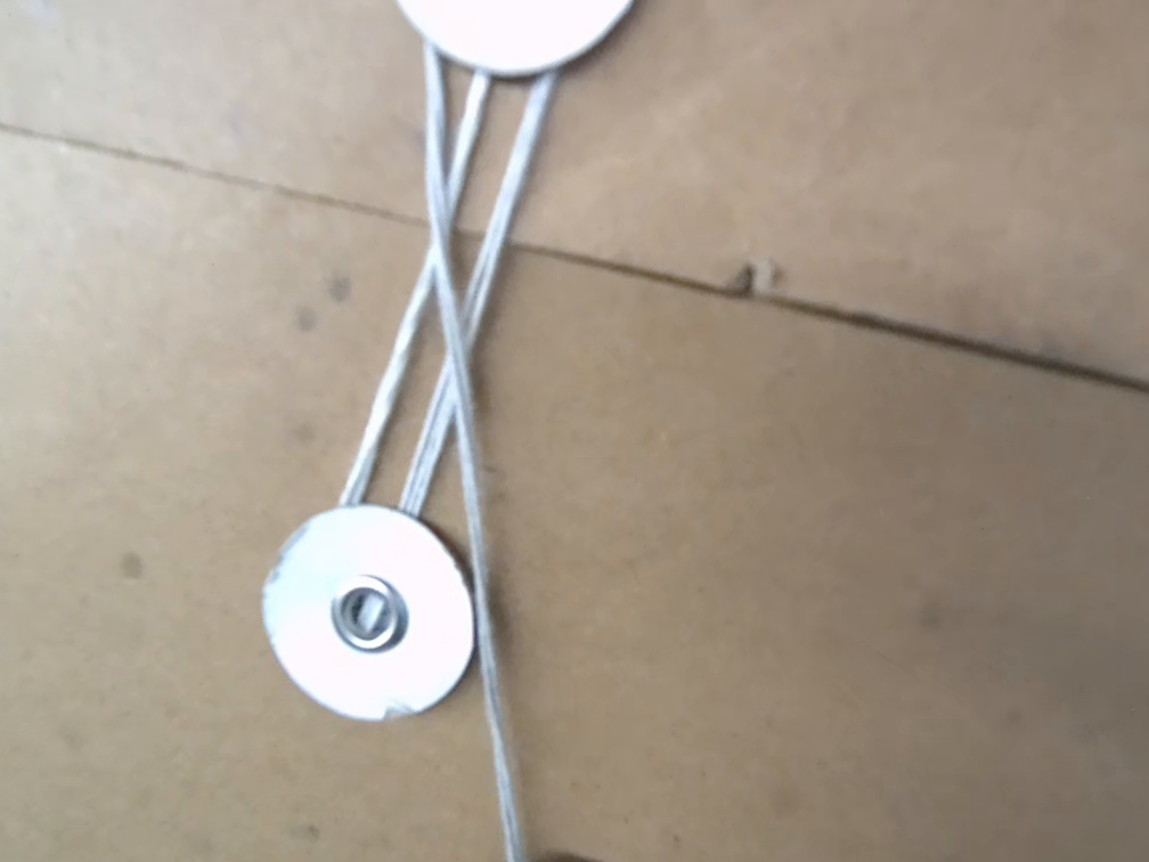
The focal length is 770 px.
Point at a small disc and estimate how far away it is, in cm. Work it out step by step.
Pixel: (368, 601)
Opposite edges: (347, 506), (387, 718)
Span in the image = √((387 − 347)² + (718 − 506)²) = 216 px
Actual span ≈ 2.4 cm
Depth = focal length × actual span ÷ span in the image = 770 × 2.4 ÷ 216 = 8.6 cm
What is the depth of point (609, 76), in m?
0.074
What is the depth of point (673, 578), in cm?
8.3
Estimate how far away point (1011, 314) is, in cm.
7.3
